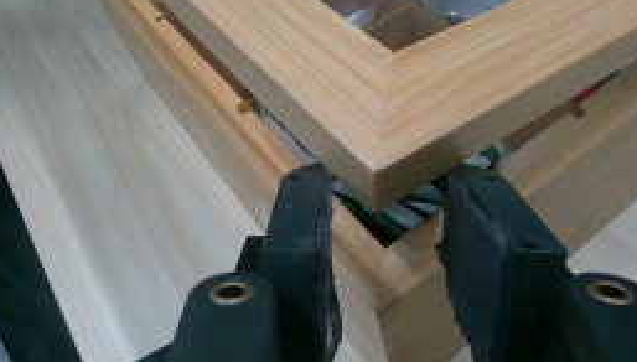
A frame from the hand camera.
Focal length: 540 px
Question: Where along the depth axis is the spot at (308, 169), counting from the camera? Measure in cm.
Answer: 9.6 centimetres

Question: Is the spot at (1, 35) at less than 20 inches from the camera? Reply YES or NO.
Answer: YES

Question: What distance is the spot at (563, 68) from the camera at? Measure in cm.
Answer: 9.5 centimetres

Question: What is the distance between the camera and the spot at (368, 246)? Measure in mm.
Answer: 128 millimetres

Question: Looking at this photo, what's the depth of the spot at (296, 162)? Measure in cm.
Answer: 14.7 centimetres

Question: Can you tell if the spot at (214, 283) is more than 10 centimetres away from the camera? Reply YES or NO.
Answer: NO

